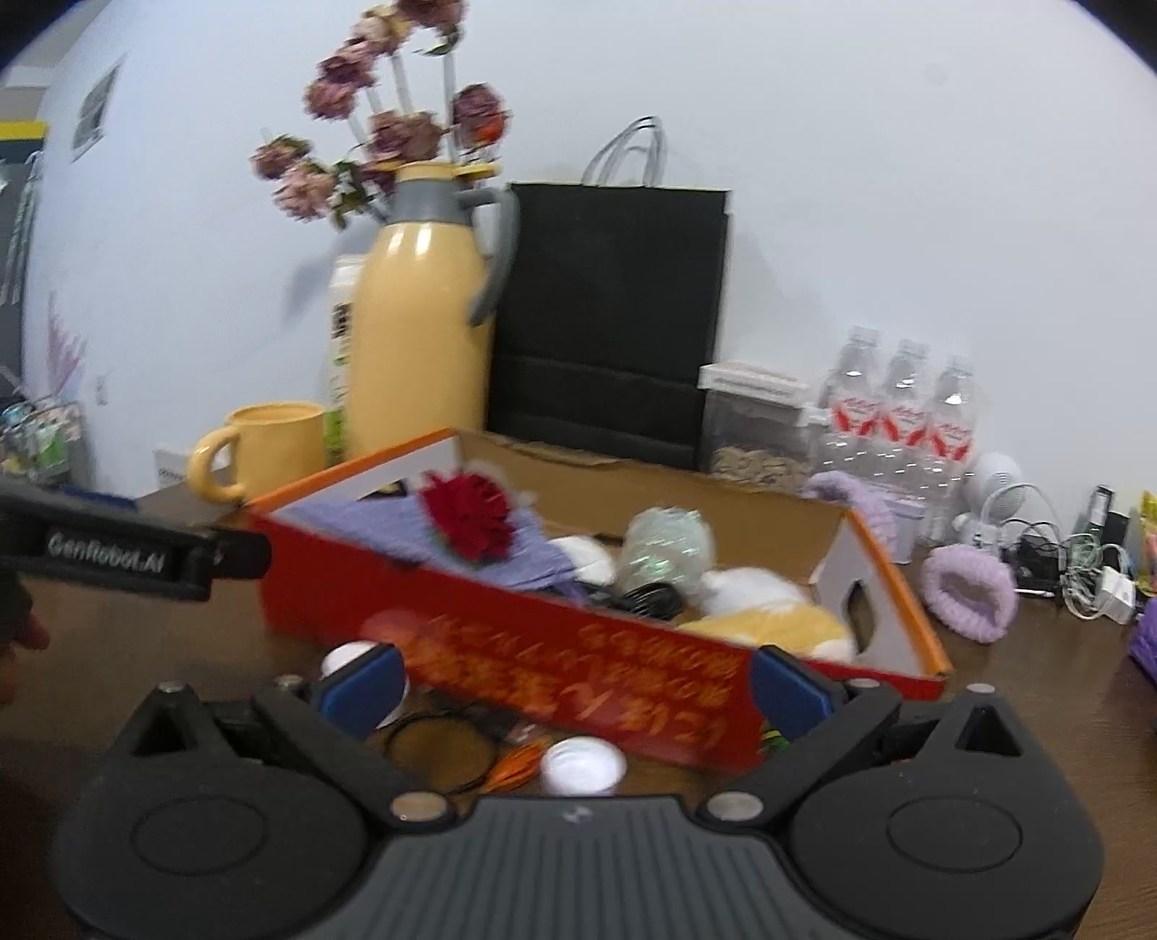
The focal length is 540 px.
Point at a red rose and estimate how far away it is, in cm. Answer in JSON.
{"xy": [468, 507], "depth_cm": 26.5}
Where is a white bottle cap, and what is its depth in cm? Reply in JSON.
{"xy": [580, 765], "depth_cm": 19.9}
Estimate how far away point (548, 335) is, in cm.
55.9
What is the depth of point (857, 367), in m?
0.537
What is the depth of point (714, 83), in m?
0.488
